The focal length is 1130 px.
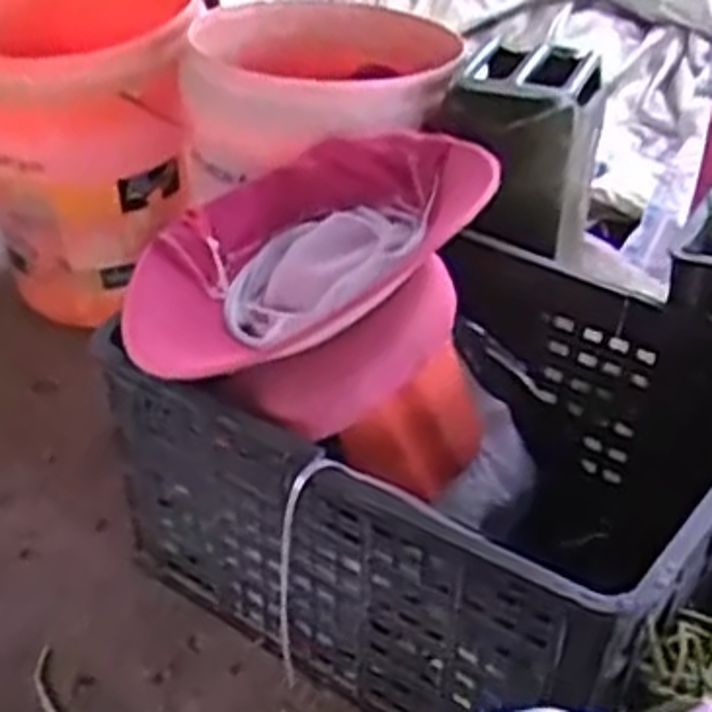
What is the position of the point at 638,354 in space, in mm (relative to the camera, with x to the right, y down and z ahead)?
(258, -1, 1052)

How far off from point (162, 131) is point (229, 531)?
0.51 m

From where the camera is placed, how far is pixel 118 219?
134.4 cm

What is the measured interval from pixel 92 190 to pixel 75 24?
239 mm

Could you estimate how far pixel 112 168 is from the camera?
4.237 ft

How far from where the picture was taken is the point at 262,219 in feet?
3.63

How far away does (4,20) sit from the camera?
4.488 feet

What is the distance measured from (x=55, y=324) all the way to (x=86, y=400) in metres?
0.20

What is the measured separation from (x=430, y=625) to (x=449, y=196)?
36.4 cm

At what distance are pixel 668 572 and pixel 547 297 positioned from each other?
408 mm

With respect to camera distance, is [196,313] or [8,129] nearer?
[196,313]

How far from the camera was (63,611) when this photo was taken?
1.04 meters

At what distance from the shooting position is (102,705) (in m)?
0.95

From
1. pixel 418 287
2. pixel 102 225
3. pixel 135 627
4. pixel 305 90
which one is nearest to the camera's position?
pixel 418 287

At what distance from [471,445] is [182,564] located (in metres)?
0.29

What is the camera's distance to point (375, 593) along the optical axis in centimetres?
87.7

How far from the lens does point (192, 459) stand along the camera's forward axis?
0.93 meters

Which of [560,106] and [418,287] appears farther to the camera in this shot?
[560,106]

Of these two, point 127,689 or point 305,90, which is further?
point 305,90

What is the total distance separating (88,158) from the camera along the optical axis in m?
1.27

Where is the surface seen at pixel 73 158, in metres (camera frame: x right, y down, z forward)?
(-0.322, -0.224, 1.280)

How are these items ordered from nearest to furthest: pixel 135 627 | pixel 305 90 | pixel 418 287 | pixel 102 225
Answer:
pixel 418 287, pixel 135 627, pixel 305 90, pixel 102 225

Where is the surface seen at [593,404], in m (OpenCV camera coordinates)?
(0.228, 0.048, 1.100)
